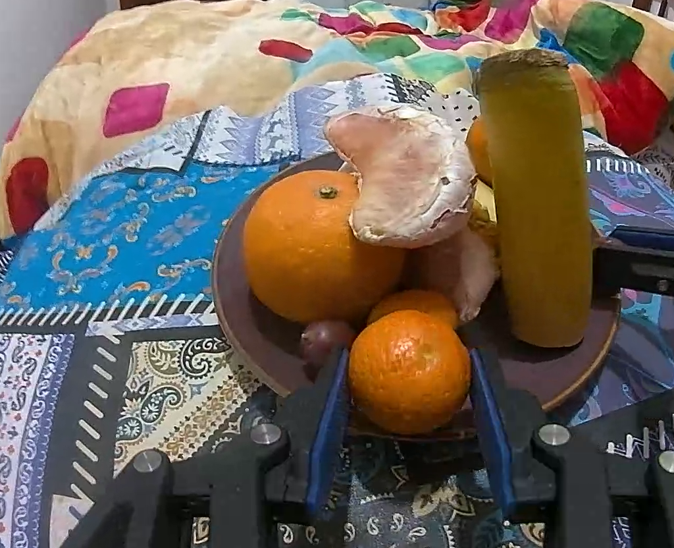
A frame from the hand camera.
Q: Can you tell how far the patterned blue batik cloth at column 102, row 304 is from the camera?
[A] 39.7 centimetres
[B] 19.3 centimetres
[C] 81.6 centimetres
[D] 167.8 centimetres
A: B
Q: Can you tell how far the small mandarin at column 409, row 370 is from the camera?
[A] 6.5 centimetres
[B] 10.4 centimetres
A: B
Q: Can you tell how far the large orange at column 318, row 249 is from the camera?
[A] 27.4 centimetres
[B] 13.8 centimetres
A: B
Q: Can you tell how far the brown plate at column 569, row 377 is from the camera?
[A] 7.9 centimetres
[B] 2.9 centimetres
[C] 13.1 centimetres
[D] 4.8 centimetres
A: C
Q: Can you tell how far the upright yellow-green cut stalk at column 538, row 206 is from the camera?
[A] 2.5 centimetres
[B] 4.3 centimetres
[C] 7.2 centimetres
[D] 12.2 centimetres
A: D
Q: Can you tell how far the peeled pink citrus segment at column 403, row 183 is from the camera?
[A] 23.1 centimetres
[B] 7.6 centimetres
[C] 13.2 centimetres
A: C
